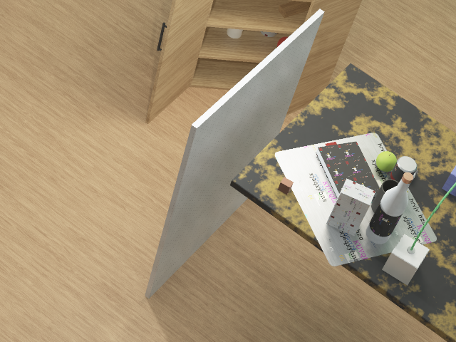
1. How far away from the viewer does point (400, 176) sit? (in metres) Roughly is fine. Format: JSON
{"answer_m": 3.6}
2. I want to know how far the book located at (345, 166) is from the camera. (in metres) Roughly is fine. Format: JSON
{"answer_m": 3.6}
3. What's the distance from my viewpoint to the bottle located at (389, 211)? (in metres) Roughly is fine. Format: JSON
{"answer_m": 3.4}
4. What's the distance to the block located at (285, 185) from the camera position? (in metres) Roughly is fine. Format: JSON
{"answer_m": 3.5}
